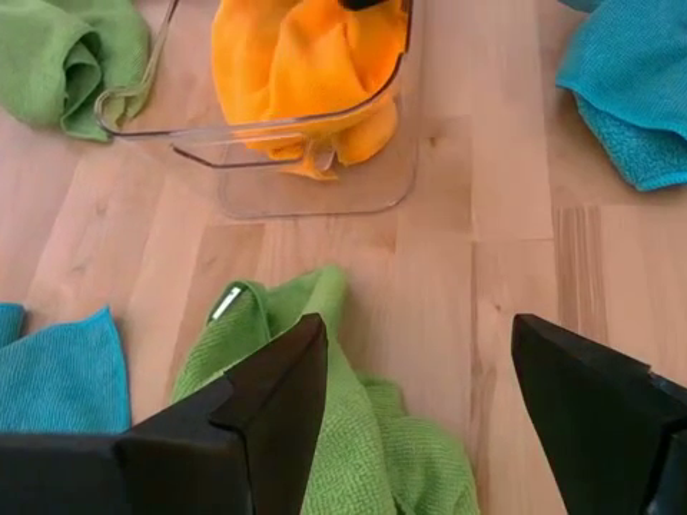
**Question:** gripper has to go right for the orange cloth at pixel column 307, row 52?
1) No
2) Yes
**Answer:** 1

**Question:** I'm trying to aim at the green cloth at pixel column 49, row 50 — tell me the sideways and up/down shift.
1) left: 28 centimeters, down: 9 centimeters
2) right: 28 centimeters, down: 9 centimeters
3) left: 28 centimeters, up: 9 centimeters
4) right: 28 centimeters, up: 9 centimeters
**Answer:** 3

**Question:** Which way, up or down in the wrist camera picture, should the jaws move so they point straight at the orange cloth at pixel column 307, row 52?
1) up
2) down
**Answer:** 1

